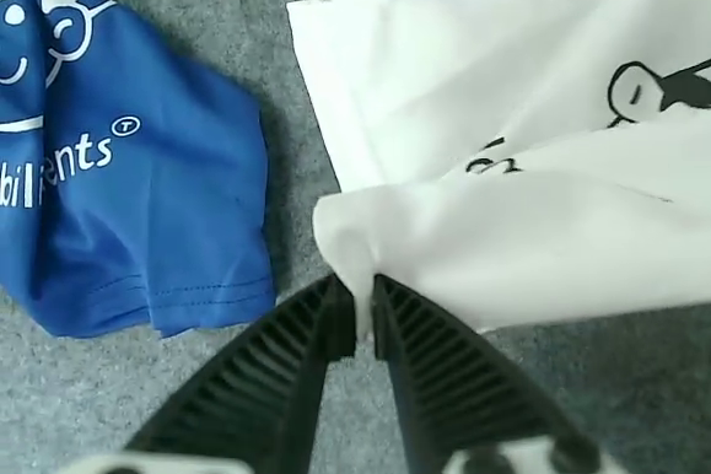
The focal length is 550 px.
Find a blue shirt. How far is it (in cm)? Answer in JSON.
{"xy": [112, 210], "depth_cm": 23.5}
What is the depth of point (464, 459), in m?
0.076
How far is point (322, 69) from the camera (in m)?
0.259
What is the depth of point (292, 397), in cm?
9.1
